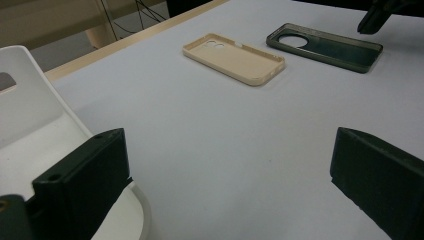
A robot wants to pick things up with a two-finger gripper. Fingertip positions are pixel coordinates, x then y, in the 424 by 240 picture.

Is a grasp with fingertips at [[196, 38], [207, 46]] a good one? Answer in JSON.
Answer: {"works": true}

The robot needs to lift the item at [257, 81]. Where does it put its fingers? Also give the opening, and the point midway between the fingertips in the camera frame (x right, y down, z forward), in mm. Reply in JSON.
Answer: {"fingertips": [[237, 54], [254, 43]], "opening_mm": 50, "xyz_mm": [60, -126, 382]}

